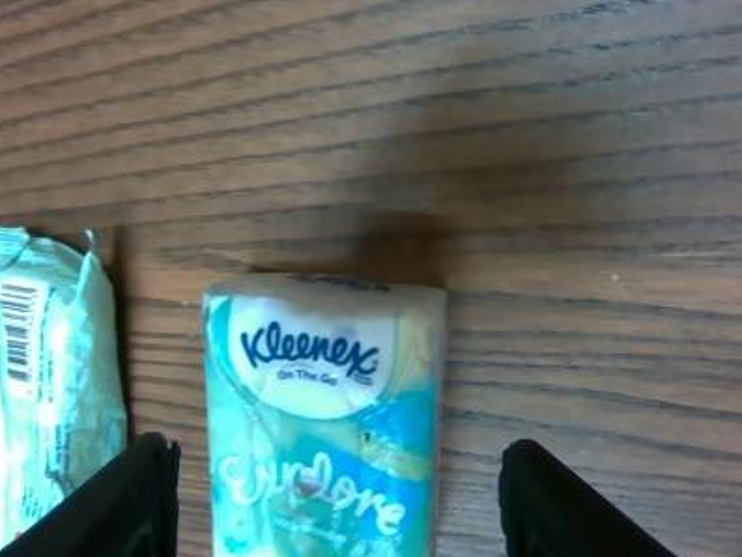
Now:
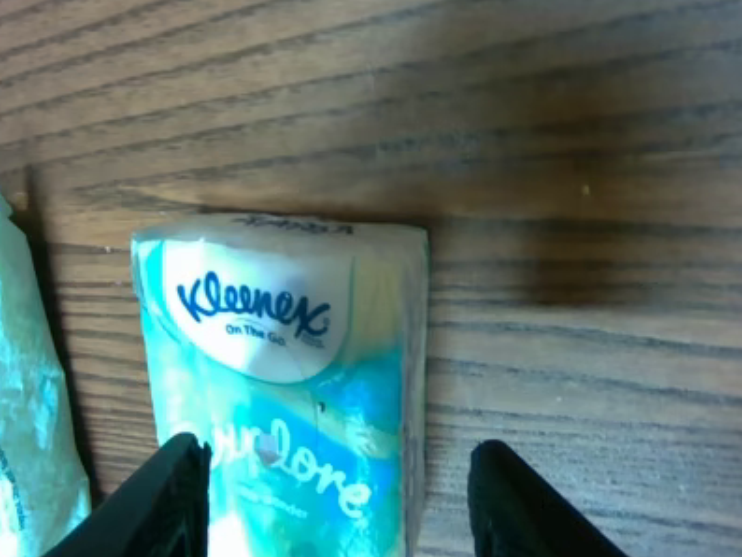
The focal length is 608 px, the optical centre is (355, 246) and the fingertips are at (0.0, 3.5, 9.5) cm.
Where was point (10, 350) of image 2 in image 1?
[93, 391]
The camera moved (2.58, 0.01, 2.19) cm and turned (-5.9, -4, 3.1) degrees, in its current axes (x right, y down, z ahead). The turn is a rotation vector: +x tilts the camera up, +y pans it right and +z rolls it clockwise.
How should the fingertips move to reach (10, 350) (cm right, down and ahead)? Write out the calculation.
Same point in image 1: (93, 391)
Lens distortion: small
With the camera's turn undone = (93, 391) rotated by (5.9, 4, -3.1) degrees = (153, 335)
Disparity in x = 153 − 10 = 143 px
Pixels from centre = 153 − 355 = -202 px
Depth = (focal length × move right − pixels from centre × move ahead) ÷ disparity = (608 × 2.58 − (-202) × 2.19) ÷ 143 = (1568.64 − (-442.38)) ÷ 143 = 2011.02 ÷ 143 = 14.1 cm
Right of the camera = (x − centre x) × depth ÷ focal length = (10 − 355) × 14.1 ÷ 608 = -8.0 cm
Down from the camera = (y − centre y) × depth ÷ focal length = (350 − 246) × 14.1 ÷ 608 = 2.4 cm
Offset = (right, down, depth) − fingertips = (-8.0, 2.4, 14.1) − (0.0, 3.5, 9.5) = (-8.0, -1.1, 4.6) cm
Would closing now pinch that exact spot? no
